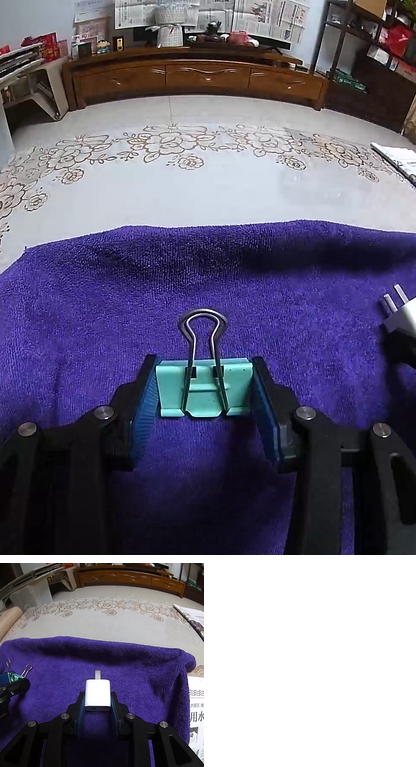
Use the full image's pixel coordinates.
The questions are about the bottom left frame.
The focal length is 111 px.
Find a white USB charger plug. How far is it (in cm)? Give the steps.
Pixel: (97, 695)
Endpoints: (85, 690), (110, 690)
Size in the image = 110 - 85 = 25 px
Actual size ≈ 2.5 cm
Depth = focal length * actual size / size in the image = 111 * 2.5 / 25 = 11.1 cm
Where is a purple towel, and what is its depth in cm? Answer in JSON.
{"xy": [95, 661], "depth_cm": 15.1}
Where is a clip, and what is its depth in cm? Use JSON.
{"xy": [14, 676], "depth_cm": 13.6}
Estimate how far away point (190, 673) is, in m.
0.131
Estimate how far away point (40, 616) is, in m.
0.278
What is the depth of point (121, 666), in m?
0.142
